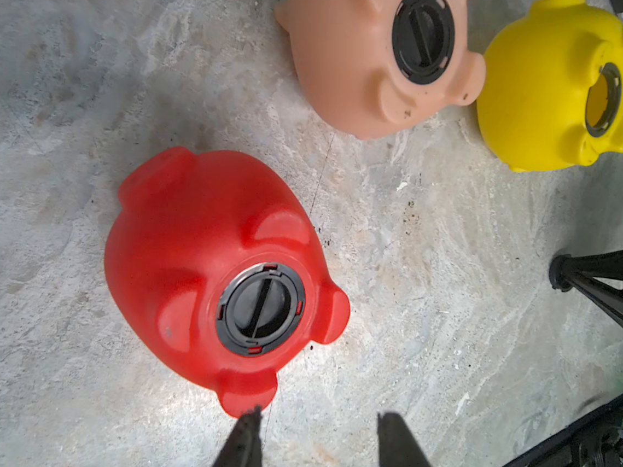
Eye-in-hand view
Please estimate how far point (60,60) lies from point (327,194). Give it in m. Approx. 0.183 m
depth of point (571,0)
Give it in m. Approx. 0.248 m
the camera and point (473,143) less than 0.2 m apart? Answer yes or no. No
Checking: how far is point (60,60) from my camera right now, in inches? Approx. 8.3 in
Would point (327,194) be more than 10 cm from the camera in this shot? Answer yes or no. Yes
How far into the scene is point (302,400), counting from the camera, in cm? Approx. 28.9 cm
